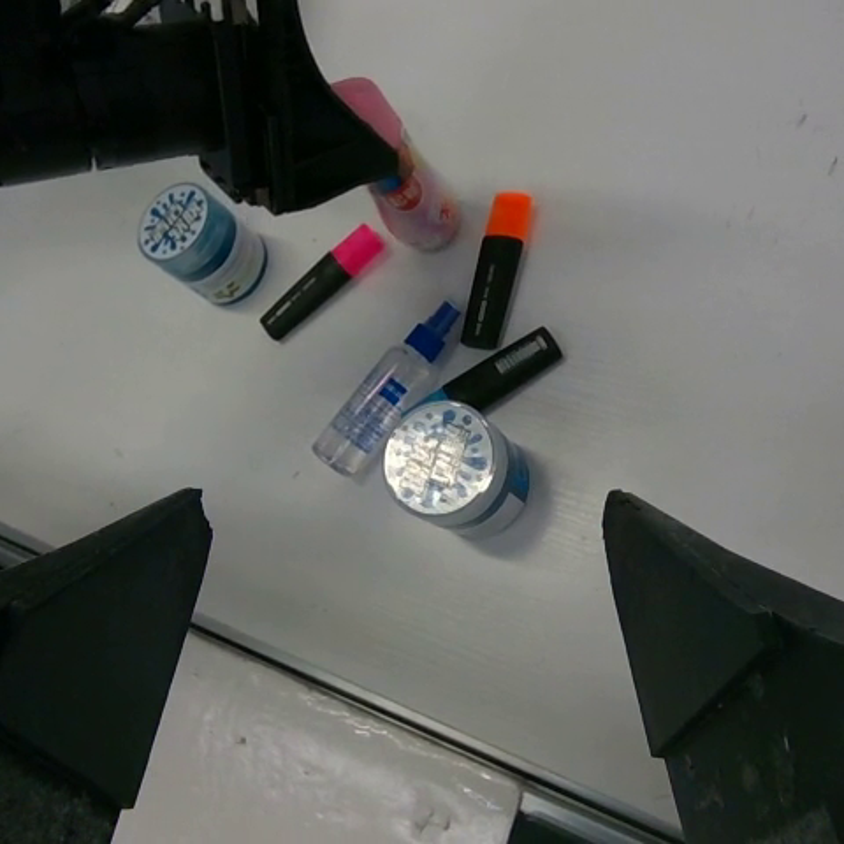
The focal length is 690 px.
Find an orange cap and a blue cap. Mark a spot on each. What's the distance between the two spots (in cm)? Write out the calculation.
Orange cap: at (510, 215), depth: about 44.5 cm
Blue cap: at (428, 334), depth: about 43.4 cm
Gap across the image: about 9.5 cm
Depth gap = 44.5 - 43.4 = 1.1 cm
Straight-line distance = sqrt(gap across the image^2 + depth gap^2) = sqrt(9.5^2 + 1.1^2) = 9.6 cm
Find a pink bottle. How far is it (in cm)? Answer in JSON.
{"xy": [417, 206], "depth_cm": 42.7}
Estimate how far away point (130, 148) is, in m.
0.295
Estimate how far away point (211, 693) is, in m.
0.443
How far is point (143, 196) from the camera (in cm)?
60.8
